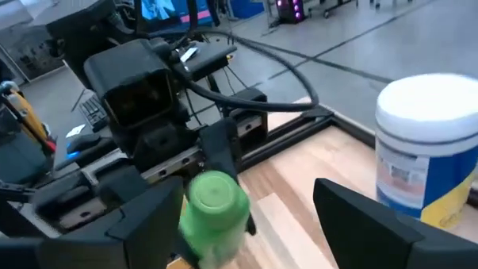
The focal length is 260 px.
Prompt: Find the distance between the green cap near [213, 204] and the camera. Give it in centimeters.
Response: about 11.2 centimeters

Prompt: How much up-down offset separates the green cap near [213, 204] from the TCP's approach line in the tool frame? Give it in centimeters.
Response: 0.8 centimeters down

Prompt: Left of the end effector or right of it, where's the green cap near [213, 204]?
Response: left

